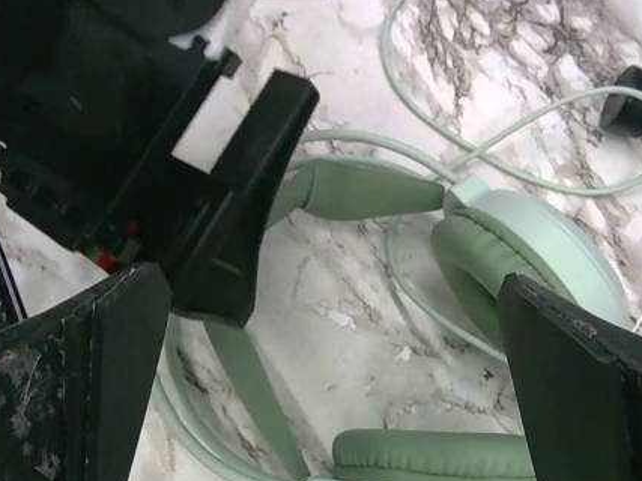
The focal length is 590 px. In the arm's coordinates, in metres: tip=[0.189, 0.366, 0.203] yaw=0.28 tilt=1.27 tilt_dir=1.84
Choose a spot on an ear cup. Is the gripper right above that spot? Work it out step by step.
Ear cup: at (409, 459)
Going straight down, the gripper lands at: (325, 384)
Error right in the image: about 0.034 m
Error up in the image: about -0.039 m
Image right, in the arm's axes = (cos(yaw), sin(yaw)) = (cos(0.28), sin(0.28)) = (0.961, 0.276)
Image up, in the arm's axes = (-sin(yaw), cos(yaw)) = (-0.276, 0.961)
Move = error right * image right + error up * image up = 0.034 * (0.961, 0.276) + (-0.039) * (-0.276, 0.961) = (0.043, -0.028) m
Target = tip + move = (0.189, 0.366) + (0.043, -0.028) = (0.232, 0.338) m
Length of the move = sqrt(0.043^2 + (-0.028)^2) = 0.051 m
Lined up (within 0.02 m)? 0.051 >= 0.02, so no
